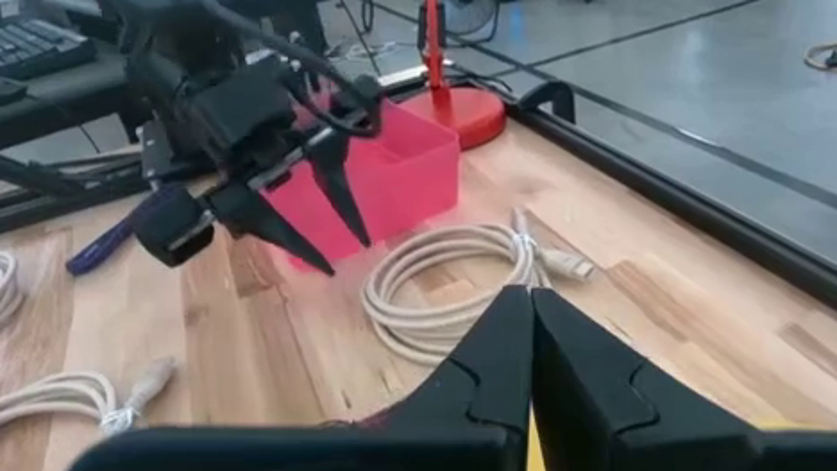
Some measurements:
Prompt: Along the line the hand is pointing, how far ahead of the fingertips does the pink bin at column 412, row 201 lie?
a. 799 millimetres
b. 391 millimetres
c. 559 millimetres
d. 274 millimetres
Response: b.

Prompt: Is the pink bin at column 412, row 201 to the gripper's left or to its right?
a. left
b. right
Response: a.

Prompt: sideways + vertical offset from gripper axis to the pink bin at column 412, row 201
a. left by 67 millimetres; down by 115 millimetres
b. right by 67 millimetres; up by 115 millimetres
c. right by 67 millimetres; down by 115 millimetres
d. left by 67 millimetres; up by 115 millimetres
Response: a.

